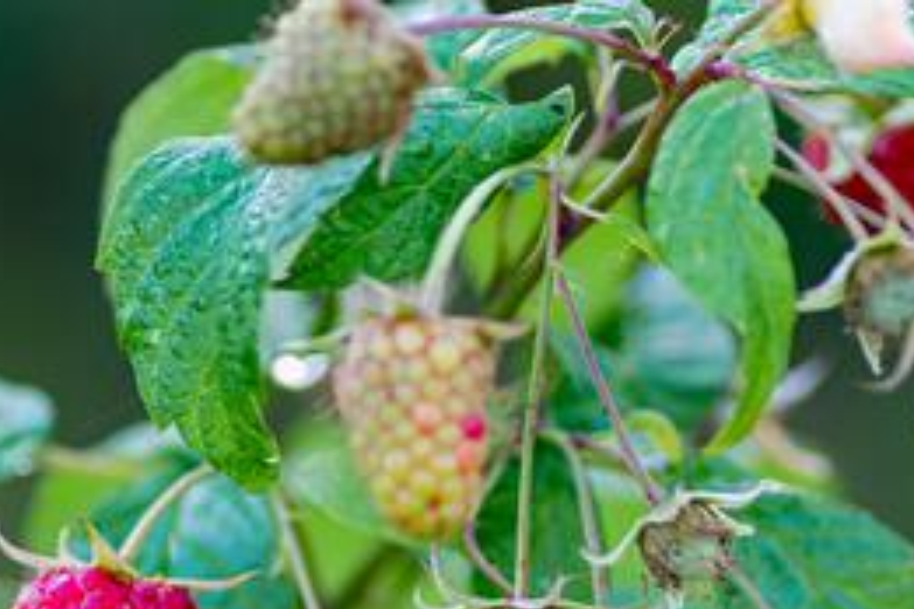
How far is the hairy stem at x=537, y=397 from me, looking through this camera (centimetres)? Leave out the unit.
40.8
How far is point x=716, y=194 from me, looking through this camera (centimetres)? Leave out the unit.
39.3
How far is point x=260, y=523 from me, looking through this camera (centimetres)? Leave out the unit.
44.6
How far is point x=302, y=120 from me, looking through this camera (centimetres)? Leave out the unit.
36.4
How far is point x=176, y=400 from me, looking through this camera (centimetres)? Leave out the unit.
39.5
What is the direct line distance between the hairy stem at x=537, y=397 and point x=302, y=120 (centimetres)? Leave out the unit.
5.2
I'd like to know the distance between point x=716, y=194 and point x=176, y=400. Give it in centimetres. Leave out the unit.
5.2
